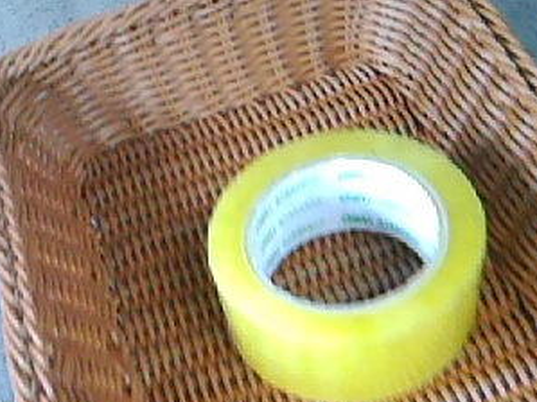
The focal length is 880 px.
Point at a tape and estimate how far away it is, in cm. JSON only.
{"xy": [333, 182], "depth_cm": 38.1}
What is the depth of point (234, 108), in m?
0.463
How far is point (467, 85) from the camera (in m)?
0.406
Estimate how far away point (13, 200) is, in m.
0.384
